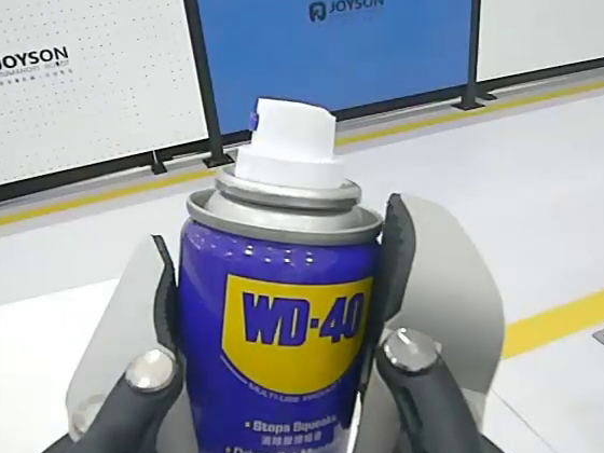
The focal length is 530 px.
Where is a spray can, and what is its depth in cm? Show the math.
Pixel: (278, 245)
Opposite edges: (181, 327), (361, 354)
Size in pixels = √((361 − 181)² + (354 − 327)²) = 182 px
Real size ≈ 3.6 cm
Depth = focal length × real size ÷ size in pixels = 530 × 3.6 ÷ 182 = 10.5 cm
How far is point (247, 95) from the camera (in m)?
2.51
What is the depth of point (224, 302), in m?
0.10
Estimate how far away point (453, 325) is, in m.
0.09
